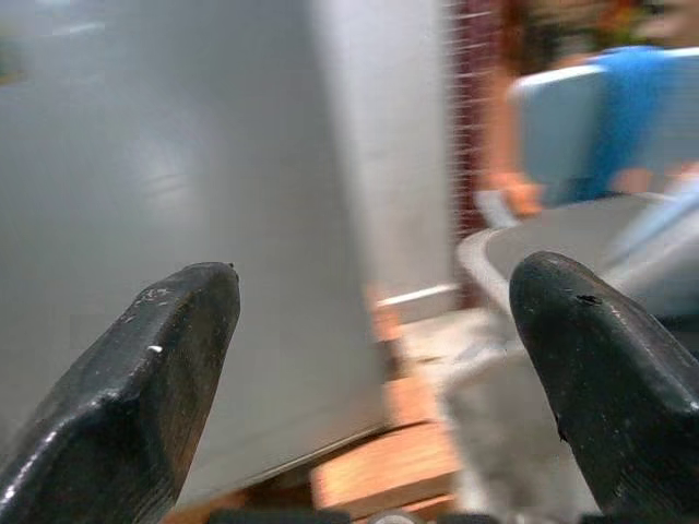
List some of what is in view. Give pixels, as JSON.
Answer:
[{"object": "fridge", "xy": [196, 217]}]

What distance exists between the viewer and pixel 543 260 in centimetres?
9.4

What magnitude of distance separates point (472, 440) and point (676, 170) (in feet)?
2.12

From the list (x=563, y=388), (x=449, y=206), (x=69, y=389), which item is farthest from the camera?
(x=449, y=206)

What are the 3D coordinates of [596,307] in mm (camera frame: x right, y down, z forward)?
(40, 7, 73)

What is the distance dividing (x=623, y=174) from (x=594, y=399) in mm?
927

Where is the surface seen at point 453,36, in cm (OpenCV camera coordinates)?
(19.1, -43.5, 84.8)

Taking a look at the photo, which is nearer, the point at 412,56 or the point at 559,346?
the point at 559,346

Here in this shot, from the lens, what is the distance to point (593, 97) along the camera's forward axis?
2.629 feet

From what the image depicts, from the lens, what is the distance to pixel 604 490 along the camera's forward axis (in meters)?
0.07

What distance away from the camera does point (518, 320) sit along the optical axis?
10.1 centimetres

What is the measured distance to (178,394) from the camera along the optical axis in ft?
0.23

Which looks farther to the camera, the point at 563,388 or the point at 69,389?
the point at 563,388

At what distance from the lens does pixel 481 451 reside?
76.7cm

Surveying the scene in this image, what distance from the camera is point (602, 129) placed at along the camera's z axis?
2.684ft

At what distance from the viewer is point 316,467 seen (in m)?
0.73

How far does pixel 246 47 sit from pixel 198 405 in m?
0.35

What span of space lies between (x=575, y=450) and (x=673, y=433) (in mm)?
25
